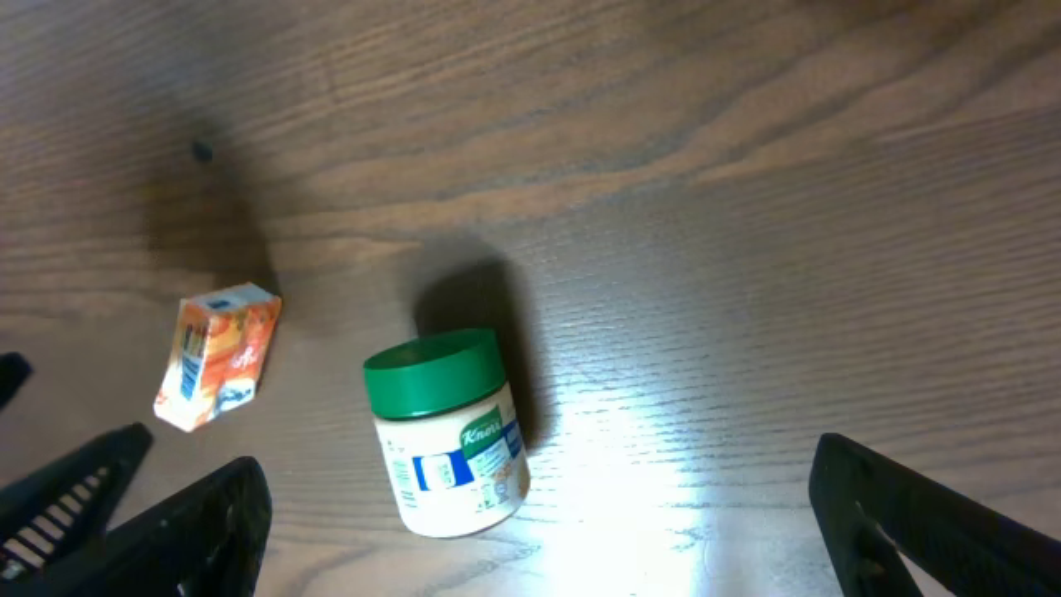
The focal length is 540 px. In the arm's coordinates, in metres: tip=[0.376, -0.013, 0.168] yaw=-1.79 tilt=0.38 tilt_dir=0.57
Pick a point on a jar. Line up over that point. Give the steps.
Jar: at (436, 383)
Spot straight below the gripper: (626, 311)
Offset right in the image: about -0.073 m
Offset up in the image: about -0.025 m
Image right, in the arm's axes = (cos(yaw), sin(yaw)) = (cos(-1.79), sin(-1.79)) = (-0.217, -0.976)
Image up, in the arm's axes = (-sin(yaw), cos(yaw)) = (0.976, -0.217)
Move = offset right * image right + offset up * image up = -0.073 * (-0.217, -0.976) + (-0.025) * (0.976, -0.217) = (-0.009, 0.077) m
New position = tip + move = (0.376, -0.013) + (-0.009, 0.077) = (0.367, 0.064) m
Distance to move = sqrt((-0.009)^2 + 0.077^2) = 0.078 m
Already lined up (within 0.02 m)? 0.078 >= 0.02, so no
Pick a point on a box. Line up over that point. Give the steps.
Box: at (226, 320)
Spot straight below the gripper: (626, 311)
Offset right in the image: about -0.203 m
Offset up in the image: about -0.009 m
Image right, in the arm's axes = (cos(yaw), sin(yaw)) = (cos(-1.79), sin(-1.79)) = (-0.217, -0.976)
Image up, in the arm's axes = (-sin(yaw), cos(yaw)) = (0.976, -0.217)
Move = offset right * image right + offset up * image up = -0.203 * (-0.217, -0.976) + (-0.009) * (0.976, -0.217) = (0.035, 0.200) m
New position = tip + move = (0.376, -0.013) + (0.035, 0.200) = (0.411, 0.187) m
Distance to move = sqrt(0.035^2 + 0.200^2) = 0.203 m
Already lined up (within 0.02 m)? 0.203 >= 0.02, so no
